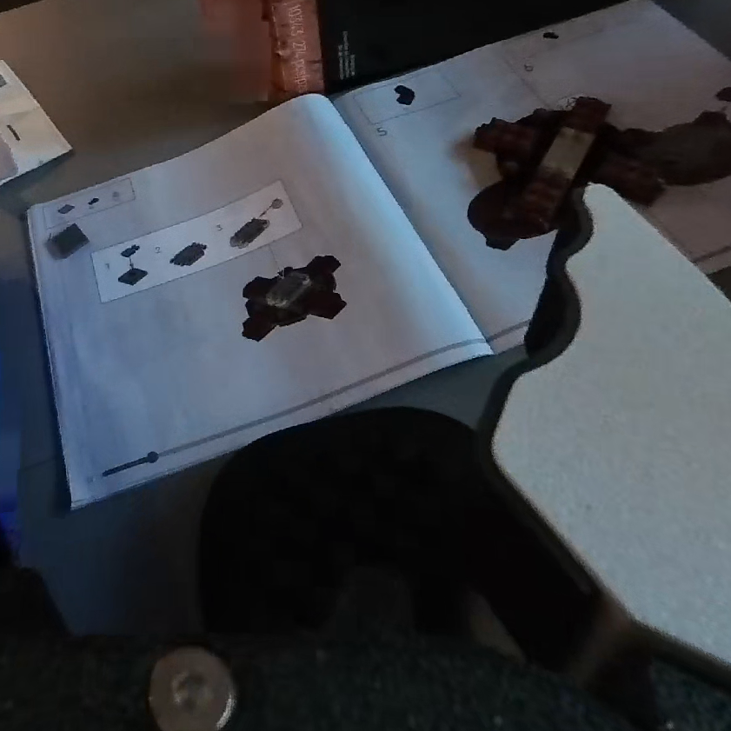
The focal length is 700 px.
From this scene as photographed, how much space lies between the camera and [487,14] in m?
0.393

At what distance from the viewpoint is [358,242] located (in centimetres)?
35.1

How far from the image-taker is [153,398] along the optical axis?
1.059 feet

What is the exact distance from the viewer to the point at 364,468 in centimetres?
29.8

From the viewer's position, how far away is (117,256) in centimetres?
35.5

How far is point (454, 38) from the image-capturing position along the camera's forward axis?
0.400 meters

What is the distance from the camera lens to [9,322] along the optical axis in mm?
339

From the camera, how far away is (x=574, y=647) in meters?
0.075
